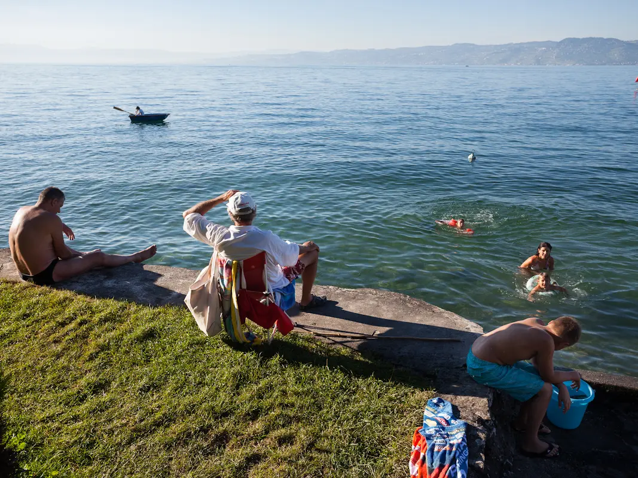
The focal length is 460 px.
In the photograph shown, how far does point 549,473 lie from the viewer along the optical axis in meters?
4.18

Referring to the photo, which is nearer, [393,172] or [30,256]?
[30,256]

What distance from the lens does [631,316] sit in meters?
8.52

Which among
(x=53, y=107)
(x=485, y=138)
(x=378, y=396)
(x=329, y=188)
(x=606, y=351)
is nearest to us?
(x=378, y=396)

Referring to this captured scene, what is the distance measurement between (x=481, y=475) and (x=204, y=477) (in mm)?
2173

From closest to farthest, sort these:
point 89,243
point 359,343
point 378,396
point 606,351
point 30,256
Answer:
1. point 378,396
2. point 359,343
3. point 30,256
4. point 606,351
5. point 89,243

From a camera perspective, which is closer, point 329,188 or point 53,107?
point 329,188

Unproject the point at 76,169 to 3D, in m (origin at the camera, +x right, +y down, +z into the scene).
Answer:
(-10.37, -2.96, 19.52)

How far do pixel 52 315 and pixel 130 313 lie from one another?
36.4 inches

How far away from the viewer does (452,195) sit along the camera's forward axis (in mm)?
15773

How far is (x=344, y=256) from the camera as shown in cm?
1111

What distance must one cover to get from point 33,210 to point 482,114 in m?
35.7

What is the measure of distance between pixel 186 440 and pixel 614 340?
24.1 feet

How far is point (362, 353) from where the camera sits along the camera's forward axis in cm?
514

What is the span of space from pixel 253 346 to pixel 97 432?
5.65 ft

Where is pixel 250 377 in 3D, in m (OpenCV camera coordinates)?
(-0.69, 1.39, 4.57)

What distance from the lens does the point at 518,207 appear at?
1420 cm

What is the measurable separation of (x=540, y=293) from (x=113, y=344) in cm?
799

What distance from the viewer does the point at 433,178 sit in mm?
17766

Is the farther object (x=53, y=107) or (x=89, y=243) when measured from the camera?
(x=53, y=107)

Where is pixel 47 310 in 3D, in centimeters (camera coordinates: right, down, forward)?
(-336, 89, 565)

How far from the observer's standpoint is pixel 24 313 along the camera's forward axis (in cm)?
564

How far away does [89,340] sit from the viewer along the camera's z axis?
5117 millimetres
